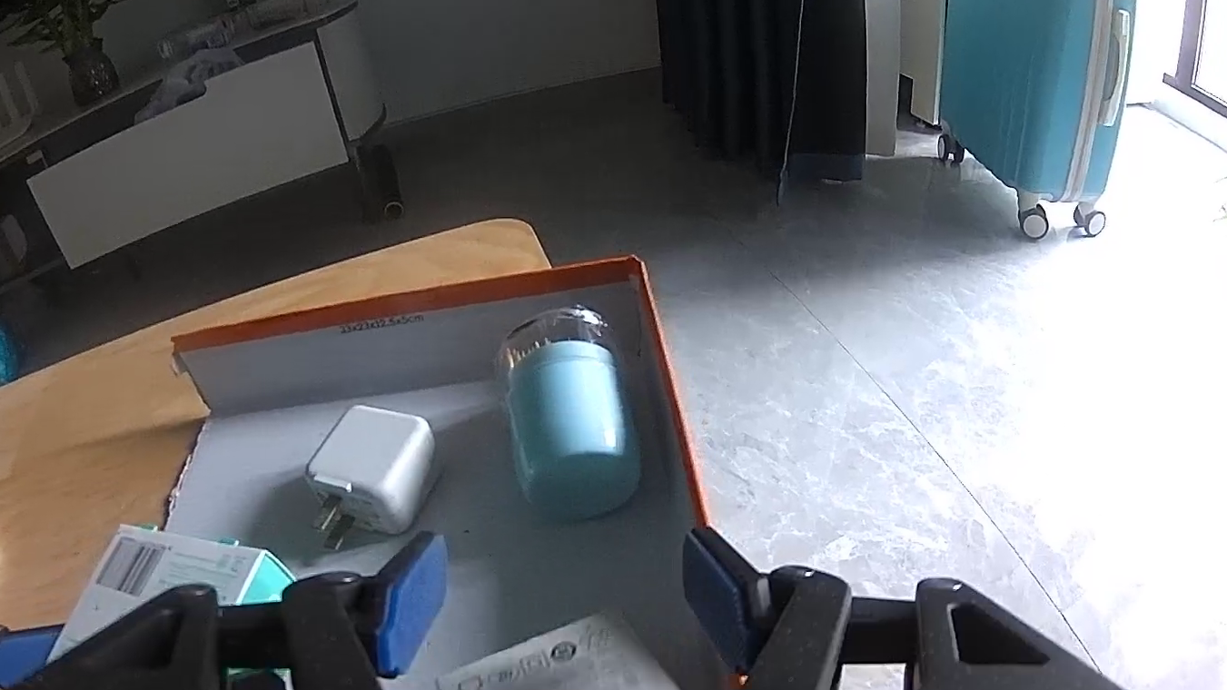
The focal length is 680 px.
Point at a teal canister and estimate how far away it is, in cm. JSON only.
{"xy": [573, 435], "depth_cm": 21.8}
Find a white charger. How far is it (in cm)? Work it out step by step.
Pixel: (371, 472)
Edges: (308, 484), (434, 457)
Apparent span = √((434 − 308)² + (484 − 457)²) = 129 px
True span ≈ 4.8 cm
Depth = focal length × true span / apparent span = 680 × 4.8 / 129 = 25.3 cm
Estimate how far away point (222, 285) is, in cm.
121.6
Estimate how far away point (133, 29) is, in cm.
112.8
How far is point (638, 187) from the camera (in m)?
1.235
